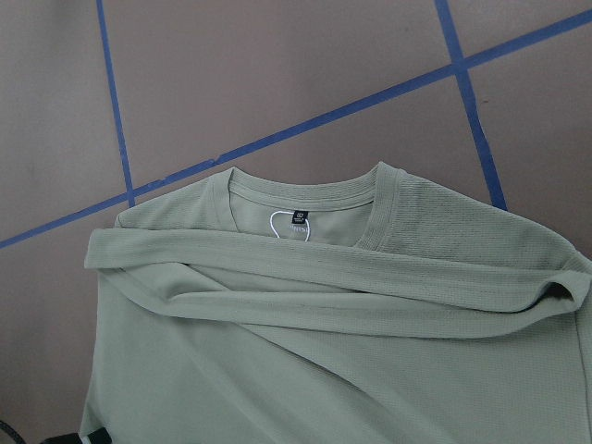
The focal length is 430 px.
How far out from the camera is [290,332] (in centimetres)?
42.1

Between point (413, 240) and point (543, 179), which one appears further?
point (413, 240)

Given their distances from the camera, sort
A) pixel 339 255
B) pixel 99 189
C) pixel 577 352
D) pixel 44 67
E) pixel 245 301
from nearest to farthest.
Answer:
1. pixel 577 352
2. pixel 339 255
3. pixel 245 301
4. pixel 99 189
5. pixel 44 67

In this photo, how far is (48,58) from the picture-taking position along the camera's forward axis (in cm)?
61.1

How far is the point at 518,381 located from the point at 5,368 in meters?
0.658

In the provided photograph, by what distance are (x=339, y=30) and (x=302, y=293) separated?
0.856 ft

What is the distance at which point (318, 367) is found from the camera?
0.408m

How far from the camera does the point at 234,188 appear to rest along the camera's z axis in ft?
1.495

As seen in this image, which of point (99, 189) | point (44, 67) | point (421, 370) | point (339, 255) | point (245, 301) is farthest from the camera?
point (44, 67)

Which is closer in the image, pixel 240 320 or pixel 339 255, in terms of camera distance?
pixel 339 255

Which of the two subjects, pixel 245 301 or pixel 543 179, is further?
pixel 245 301

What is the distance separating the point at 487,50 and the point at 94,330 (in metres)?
0.534

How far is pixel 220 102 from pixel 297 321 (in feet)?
0.826

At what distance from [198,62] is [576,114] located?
1.250 feet

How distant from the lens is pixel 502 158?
35.2 cm

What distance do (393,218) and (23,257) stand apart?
52.7cm

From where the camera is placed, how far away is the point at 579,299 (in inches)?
12.05

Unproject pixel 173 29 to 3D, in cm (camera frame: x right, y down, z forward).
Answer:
(-14.8, -23.0, 51.2)

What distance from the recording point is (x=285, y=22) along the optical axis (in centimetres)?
44.8

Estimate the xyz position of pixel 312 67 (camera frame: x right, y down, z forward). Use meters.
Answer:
(0.015, -0.154, 0.431)

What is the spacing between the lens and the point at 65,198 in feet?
1.891

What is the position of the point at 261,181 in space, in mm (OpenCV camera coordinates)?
(-37, -41, 445)

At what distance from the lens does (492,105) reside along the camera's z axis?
35.8cm
